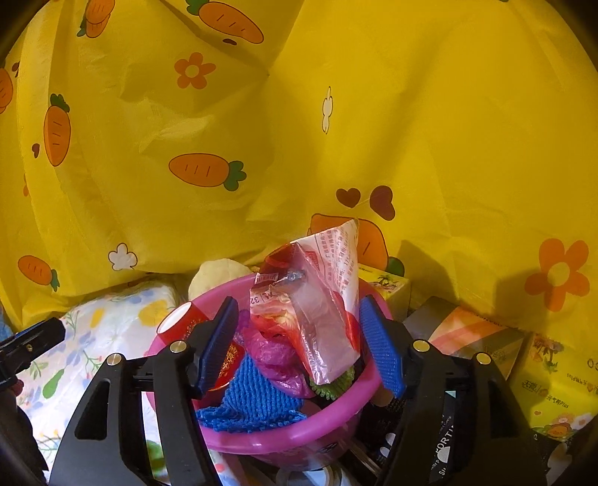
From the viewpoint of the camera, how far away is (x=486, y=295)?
199 mm

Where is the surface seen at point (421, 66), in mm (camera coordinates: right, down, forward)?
(128, -184, 159)

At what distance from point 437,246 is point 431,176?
0.088 metres

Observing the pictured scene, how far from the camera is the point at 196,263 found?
47.8cm

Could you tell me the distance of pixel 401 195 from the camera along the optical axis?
273mm

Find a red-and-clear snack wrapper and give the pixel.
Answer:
(317, 318)

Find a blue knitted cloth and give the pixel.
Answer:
(250, 404)

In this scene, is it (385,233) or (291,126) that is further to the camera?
(291,126)

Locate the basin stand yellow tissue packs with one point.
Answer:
[552, 385]

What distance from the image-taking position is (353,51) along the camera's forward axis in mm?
209

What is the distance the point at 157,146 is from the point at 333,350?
19.87 inches

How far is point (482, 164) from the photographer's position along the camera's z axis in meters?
0.160

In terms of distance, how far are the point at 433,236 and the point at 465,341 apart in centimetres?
13.4

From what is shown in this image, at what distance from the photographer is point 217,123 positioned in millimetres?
413

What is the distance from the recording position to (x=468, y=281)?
0.723 ft

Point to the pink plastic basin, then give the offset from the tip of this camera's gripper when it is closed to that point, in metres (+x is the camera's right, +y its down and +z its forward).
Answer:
[261, 439], offset (-0.021, 0.075, -0.033)

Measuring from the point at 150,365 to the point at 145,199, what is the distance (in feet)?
1.496

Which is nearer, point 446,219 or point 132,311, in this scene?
point 446,219

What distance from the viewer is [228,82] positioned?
1.216 feet

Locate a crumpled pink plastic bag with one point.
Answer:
[276,359]

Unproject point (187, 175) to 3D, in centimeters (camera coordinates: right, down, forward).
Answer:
(-23.9, -15.1, 44.7)

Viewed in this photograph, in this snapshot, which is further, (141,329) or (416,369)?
(141,329)
